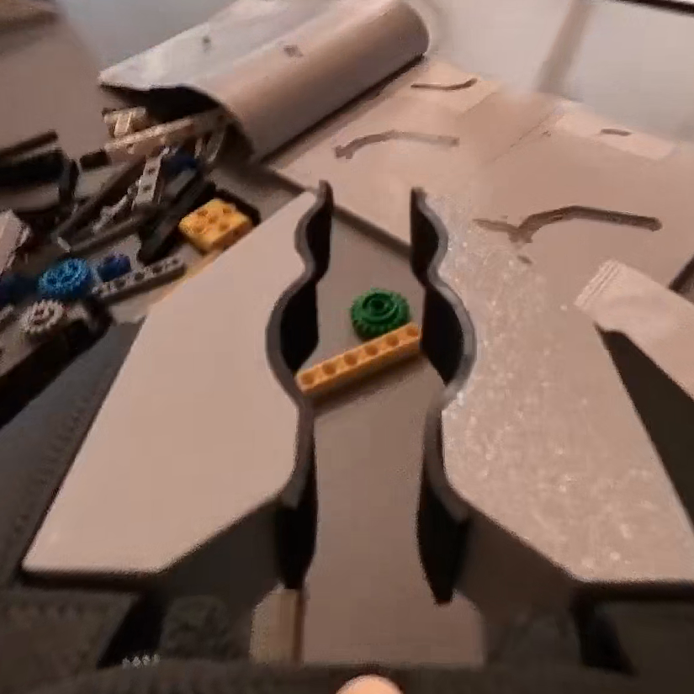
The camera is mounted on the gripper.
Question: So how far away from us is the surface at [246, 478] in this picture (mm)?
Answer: 76 mm from the camera.

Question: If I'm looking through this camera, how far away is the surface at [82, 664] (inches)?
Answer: About 2.4 in.

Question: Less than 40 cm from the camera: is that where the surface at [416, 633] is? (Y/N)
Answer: Y

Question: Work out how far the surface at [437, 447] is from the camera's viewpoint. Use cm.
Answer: Estimated at 8.0 cm.

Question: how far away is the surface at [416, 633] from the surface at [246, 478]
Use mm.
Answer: That's roughly 129 mm.

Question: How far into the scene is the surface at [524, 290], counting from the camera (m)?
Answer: Around 0.101 m.

